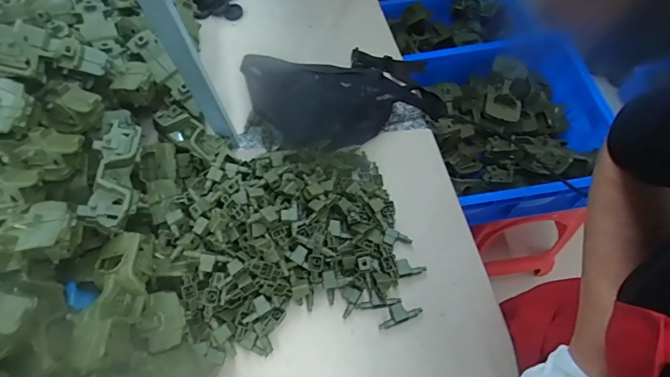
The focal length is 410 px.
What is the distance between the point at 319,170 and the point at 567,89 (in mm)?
675

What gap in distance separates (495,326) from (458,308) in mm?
55

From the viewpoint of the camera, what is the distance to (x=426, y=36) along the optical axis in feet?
4.267

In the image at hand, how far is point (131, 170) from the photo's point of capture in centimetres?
65.3

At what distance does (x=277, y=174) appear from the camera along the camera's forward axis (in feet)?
2.227

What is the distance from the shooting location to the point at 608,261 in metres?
0.360

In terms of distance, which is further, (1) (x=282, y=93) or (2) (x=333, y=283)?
(1) (x=282, y=93)

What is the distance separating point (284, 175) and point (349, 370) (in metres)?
0.308

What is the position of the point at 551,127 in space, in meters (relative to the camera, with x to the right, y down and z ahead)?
(0.489, -0.139, 0.946)

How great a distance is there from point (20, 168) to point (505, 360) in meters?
0.730

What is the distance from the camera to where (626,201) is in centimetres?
34.6

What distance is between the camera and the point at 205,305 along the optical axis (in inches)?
23.90

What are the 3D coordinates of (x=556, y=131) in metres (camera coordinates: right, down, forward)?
(0.500, -0.129, 0.946)

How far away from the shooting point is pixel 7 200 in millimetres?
534

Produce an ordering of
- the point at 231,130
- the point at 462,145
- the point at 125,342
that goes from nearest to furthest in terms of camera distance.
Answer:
the point at 125,342 → the point at 231,130 → the point at 462,145

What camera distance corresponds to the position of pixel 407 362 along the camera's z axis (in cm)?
59.9

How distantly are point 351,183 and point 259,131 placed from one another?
0.214 m

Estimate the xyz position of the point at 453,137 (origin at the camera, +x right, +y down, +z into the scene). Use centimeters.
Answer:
(25.9, -11.2, 90.7)

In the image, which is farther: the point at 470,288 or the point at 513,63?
the point at 513,63

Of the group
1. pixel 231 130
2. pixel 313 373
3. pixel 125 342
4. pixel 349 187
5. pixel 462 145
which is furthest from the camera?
pixel 462 145

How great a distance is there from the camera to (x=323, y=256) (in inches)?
24.27

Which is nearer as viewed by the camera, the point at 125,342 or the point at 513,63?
the point at 125,342

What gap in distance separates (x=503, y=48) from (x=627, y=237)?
2.347 ft
